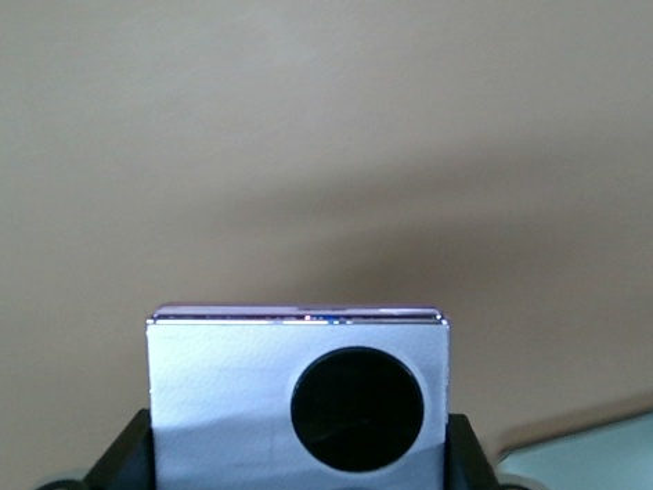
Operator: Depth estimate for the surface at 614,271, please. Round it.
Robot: about 41 centimeters
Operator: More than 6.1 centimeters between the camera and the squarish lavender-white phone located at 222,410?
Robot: yes
